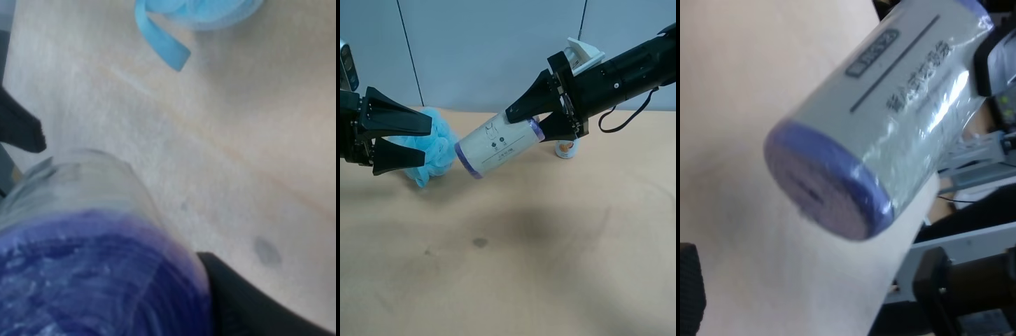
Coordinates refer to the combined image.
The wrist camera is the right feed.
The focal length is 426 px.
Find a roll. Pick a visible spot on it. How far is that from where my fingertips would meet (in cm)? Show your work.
Where the fingertips would meet: pixel (878, 268), depth ≈ 12.0 cm
Roll: pixel (877, 119), depth ≈ 17.3 cm
Ahead = object depth - fingertip depth = 17.3 - 12.0 = 5.3 cm
Right of the fingertips ≈ 0.1 cm
Down from the fingertips ≈ -4.8 cm
Total distance = √(ahead² + right² + down²) = √(5.3² + 0.1² + (-4.8)²) = 7.2 cm
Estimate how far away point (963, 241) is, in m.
0.859
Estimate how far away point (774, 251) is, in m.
0.373
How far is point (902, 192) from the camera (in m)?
0.175
